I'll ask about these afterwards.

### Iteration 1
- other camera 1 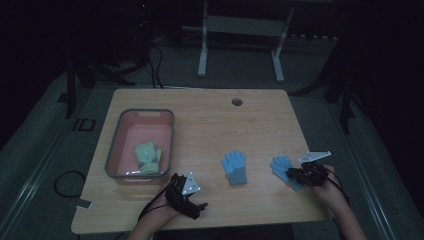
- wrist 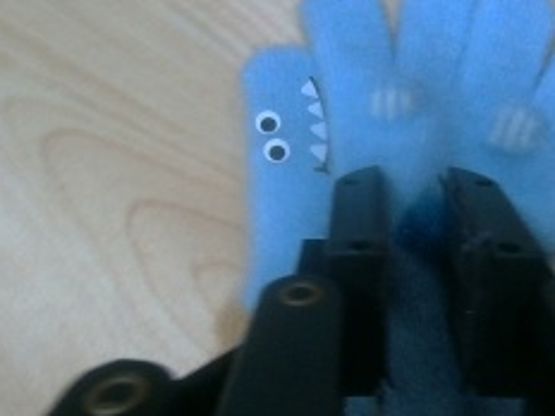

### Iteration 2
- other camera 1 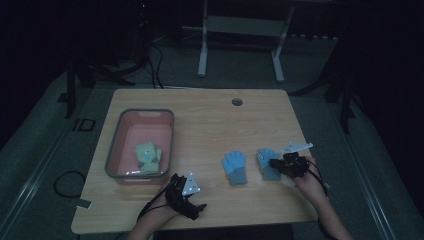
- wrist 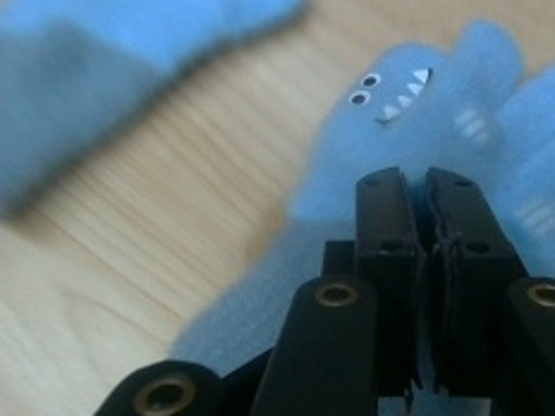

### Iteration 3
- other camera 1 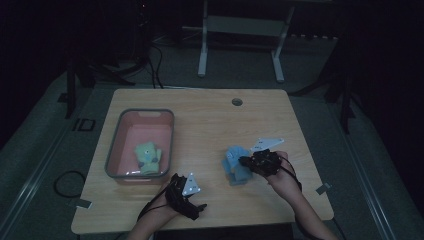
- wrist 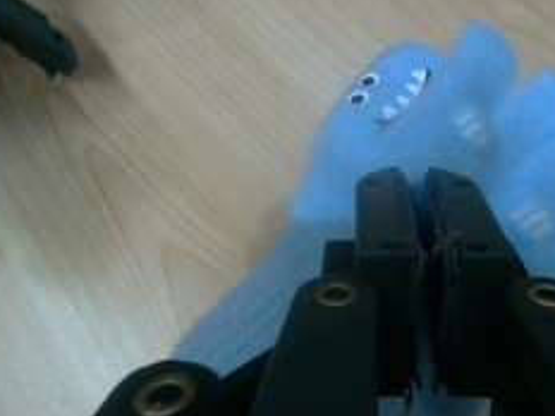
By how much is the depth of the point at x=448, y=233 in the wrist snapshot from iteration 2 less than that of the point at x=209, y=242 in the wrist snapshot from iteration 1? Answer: 39 millimeters.
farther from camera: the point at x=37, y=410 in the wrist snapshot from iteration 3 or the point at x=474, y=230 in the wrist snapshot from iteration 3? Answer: The point at x=37, y=410 in the wrist snapshot from iteration 3.
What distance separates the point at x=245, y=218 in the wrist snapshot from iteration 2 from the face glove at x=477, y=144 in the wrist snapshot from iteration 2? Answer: Roughly 66 millimeters.
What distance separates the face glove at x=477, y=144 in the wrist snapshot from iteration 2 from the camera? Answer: Roughly 124 millimeters.
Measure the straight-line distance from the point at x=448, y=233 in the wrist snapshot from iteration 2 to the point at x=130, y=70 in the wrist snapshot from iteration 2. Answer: Roughly 116 millimeters.
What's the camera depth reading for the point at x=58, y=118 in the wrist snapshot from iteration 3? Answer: Roughly 236 millimeters.
